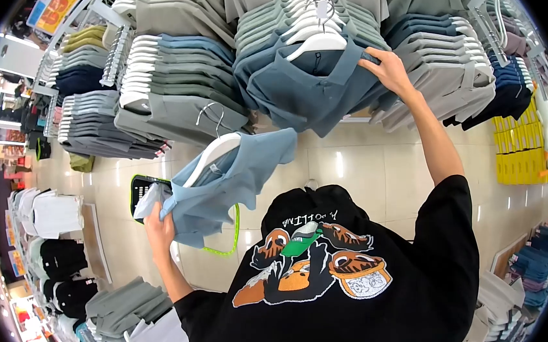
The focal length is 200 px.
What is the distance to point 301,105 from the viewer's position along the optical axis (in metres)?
0.62

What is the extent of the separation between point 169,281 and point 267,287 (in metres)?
0.27

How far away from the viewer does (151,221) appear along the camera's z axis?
359mm

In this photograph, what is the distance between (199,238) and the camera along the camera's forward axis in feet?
1.90

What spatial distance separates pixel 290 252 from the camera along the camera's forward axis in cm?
34.6

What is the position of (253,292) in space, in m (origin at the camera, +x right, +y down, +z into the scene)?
(-0.035, 0.208, 0.295)

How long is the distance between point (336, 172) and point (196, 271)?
1.44m

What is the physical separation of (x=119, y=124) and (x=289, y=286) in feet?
2.44

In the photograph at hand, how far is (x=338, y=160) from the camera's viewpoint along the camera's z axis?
141.9cm

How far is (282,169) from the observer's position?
5.120 ft

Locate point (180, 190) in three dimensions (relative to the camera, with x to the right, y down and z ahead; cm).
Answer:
(-18.8, 3.8, 36.7)

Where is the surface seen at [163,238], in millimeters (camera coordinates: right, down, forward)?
(-243, 148, 373)

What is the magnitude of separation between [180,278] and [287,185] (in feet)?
3.65

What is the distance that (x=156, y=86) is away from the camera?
1.456 feet

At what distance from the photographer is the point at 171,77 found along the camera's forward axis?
46.4 centimetres

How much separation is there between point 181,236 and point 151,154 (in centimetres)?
88.0

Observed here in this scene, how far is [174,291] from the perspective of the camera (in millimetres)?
367
